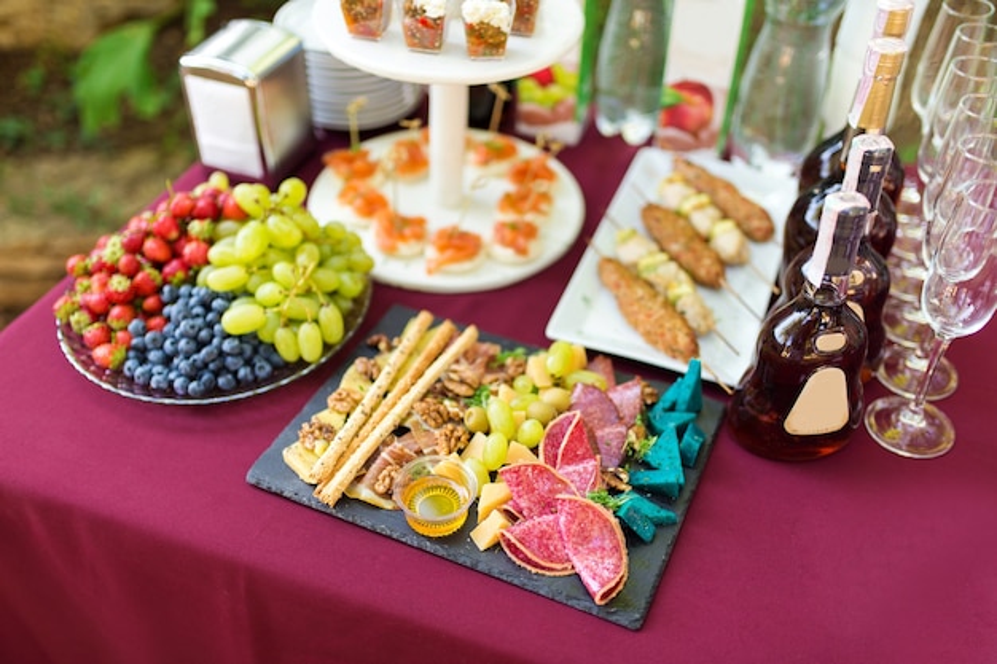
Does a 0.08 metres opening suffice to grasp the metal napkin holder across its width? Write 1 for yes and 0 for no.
0
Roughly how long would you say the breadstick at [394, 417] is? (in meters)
0.19 metres
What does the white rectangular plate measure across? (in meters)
0.26 metres
